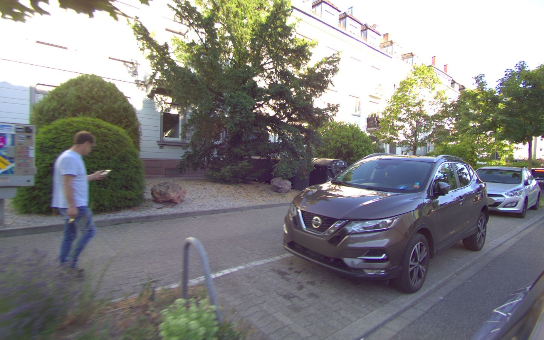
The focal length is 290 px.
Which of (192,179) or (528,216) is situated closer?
(528,216)

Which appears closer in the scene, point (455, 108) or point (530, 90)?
point (530, 90)

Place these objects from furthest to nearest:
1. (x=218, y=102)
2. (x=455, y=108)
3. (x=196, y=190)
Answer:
(x=455, y=108) → (x=218, y=102) → (x=196, y=190)

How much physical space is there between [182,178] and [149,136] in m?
2.47

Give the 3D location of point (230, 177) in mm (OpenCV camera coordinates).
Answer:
(-1529, 282, 10680)

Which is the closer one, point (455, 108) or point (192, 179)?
point (192, 179)

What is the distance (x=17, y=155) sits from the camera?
4.90 m

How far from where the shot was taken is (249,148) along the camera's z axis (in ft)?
35.3

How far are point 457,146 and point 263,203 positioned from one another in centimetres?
2434

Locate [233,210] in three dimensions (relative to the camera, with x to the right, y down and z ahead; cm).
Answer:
(-103, 103, 775)

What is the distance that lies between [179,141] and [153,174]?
1.94 m

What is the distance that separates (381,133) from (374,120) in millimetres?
4211

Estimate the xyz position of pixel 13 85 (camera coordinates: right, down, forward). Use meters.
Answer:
(-9.20, -2.90, 10.23)

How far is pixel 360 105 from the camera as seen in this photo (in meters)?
24.4

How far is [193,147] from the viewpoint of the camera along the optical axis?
11662 mm

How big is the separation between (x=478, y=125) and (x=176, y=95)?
42.2 ft

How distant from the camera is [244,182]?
11389 millimetres

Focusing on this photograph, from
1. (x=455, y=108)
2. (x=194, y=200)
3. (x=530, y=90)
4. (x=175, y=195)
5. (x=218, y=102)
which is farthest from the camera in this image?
(x=455, y=108)

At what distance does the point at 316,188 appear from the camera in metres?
4.23

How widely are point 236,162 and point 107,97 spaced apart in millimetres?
4745

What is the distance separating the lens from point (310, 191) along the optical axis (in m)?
4.05

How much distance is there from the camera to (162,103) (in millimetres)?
13671

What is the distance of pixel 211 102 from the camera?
9.95 metres
